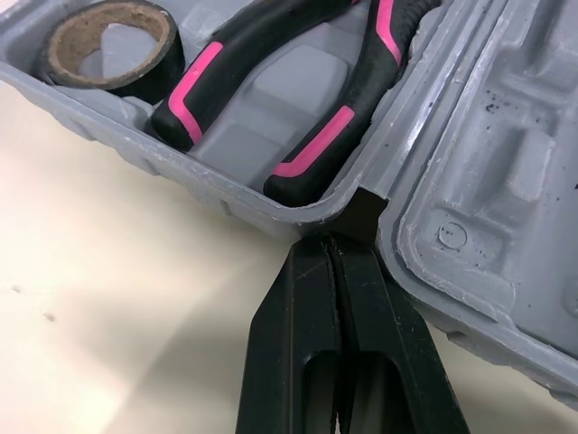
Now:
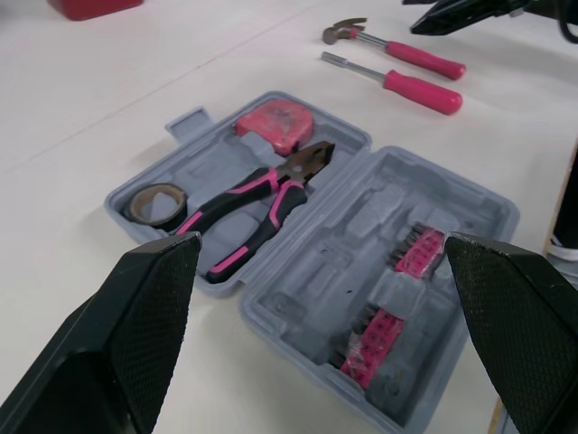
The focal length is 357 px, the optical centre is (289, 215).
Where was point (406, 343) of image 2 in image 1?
out of view
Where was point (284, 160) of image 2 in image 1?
out of view
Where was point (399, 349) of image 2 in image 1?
out of view
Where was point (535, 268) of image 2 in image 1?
on the gripper
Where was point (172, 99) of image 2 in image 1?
out of view
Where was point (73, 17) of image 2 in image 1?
out of view
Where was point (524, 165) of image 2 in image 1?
out of view
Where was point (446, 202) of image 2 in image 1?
out of view
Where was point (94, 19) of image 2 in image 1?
out of view
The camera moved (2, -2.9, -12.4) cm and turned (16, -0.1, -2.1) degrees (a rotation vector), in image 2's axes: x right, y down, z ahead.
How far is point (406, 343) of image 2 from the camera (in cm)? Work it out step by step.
In image 1: out of view, so can't triangulate
Depth ≈ 20.8 cm
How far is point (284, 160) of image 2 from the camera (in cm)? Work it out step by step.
In image 1: out of view, so can't triangulate
Depth ≈ 29.6 cm
